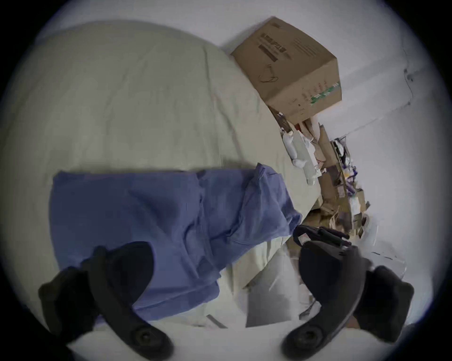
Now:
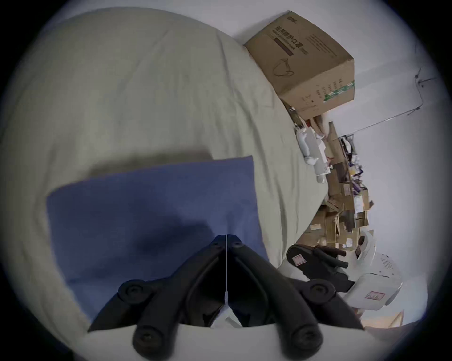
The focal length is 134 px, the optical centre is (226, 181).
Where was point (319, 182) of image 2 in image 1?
[309, 185]
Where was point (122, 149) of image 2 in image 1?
[109, 156]
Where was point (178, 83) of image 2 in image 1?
[160, 95]
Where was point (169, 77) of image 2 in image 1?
[152, 90]
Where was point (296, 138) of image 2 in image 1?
[283, 142]
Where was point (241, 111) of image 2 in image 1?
[221, 118]
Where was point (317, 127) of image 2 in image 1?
[307, 131]
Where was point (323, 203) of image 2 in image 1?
[317, 206]
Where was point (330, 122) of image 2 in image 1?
[321, 125]
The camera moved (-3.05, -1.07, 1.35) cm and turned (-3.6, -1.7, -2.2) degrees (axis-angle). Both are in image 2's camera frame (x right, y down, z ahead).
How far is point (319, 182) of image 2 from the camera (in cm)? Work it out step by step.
Same point in image 1: (309, 185)
Lens distortion: too large to triangulate
Depth by eye ≈ 61.1 cm
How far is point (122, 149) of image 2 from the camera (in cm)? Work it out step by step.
Same point in image 1: (109, 156)
Lens distortion: too large to triangulate
Depth by eye ≈ 11.4 cm
